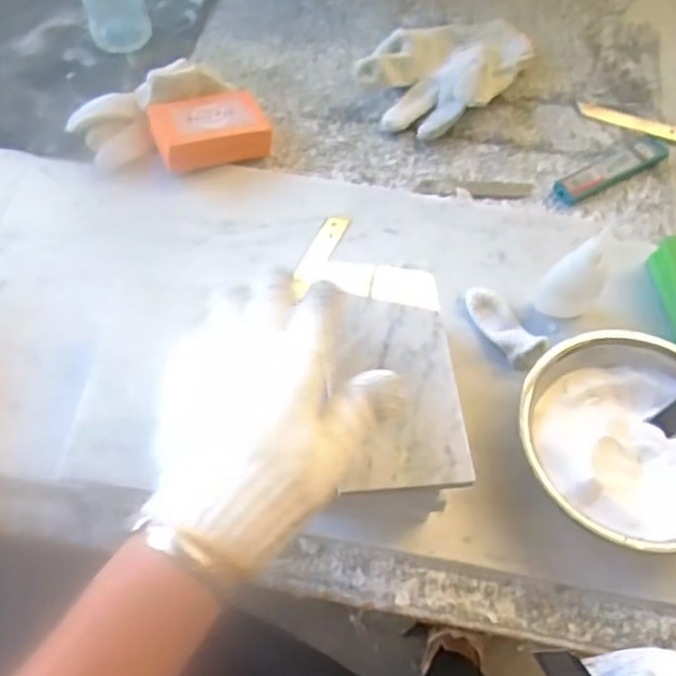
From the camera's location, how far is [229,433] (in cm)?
33.1

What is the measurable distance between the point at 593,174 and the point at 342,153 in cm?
21.9

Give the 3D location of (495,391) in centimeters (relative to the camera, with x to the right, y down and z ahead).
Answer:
(11.5, 3.9, 52.3)

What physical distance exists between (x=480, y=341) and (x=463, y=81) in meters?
0.25

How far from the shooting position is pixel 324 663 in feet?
1.78

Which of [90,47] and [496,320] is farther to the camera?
[90,47]

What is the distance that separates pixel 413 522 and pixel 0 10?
0.65 m

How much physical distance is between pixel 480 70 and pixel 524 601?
1.468 ft

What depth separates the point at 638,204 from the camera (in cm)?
62.1

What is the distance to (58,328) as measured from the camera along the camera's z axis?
0.53 m

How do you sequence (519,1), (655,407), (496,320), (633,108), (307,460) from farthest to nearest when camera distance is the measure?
(519,1) > (633,108) > (496,320) > (655,407) > (307,460)

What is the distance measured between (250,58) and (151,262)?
0.26 m

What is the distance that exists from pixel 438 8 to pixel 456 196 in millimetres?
254

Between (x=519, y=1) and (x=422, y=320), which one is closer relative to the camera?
(x=422, y=320)

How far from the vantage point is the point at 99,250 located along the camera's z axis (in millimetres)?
570

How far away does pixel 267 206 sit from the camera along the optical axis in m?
0.60

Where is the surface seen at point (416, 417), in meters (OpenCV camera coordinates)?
(0.045, 0.046, 0.412)

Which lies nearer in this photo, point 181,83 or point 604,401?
point 604,401

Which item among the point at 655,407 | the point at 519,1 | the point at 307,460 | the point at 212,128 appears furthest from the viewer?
the point at 519,1

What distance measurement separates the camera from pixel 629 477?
0.46 metres

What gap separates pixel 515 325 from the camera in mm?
542

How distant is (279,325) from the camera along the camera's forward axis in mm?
373

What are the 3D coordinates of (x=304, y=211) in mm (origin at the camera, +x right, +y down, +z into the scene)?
(-28, -106, 597)
